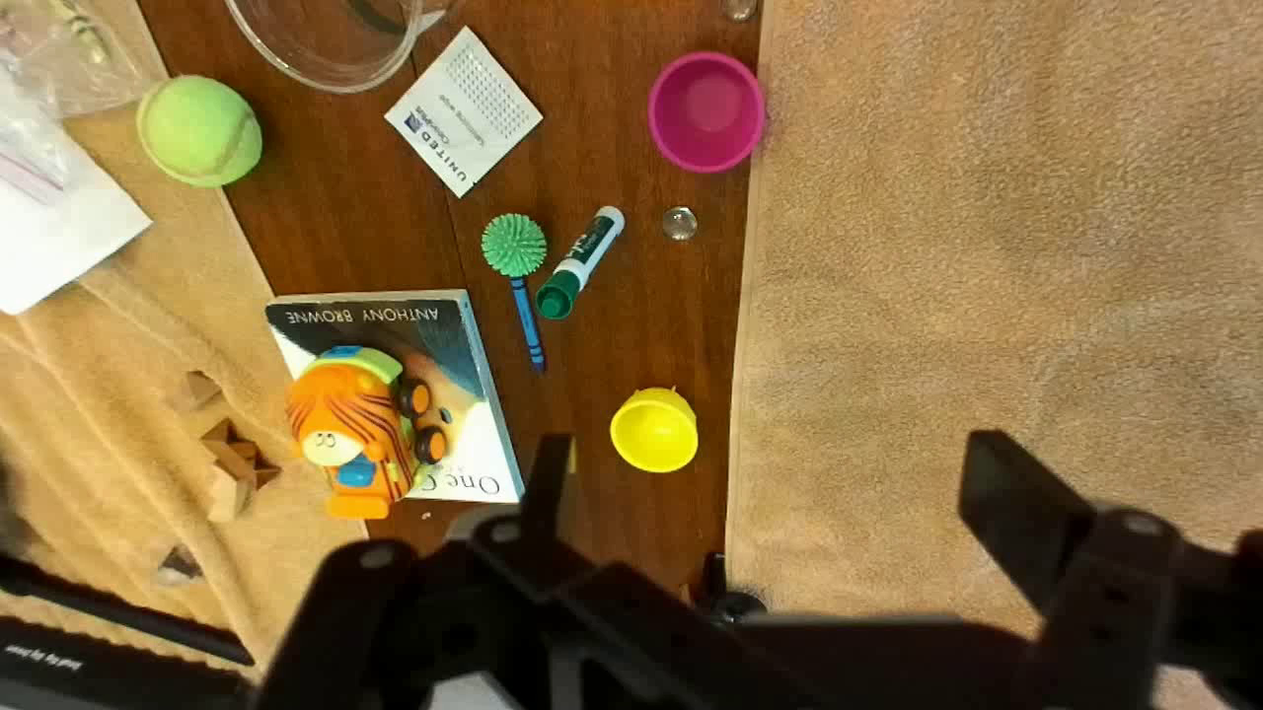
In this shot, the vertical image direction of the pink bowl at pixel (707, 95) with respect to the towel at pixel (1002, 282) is up.
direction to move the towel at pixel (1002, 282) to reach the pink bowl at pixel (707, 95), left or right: left
